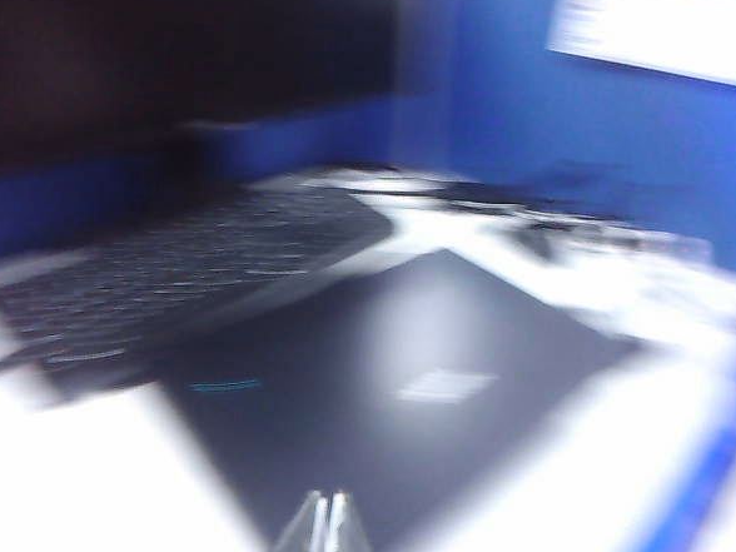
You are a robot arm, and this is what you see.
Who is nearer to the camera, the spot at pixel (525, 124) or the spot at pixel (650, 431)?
the spot at pixel (650, 431)
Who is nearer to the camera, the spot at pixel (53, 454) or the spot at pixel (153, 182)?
the spot at pixel (53, 454)
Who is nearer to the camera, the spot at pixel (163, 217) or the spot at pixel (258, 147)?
the spot at pixel (163, 217)
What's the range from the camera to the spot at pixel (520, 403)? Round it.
approx. 16 inches
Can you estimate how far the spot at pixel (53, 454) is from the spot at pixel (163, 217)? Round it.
approx. 13 inches
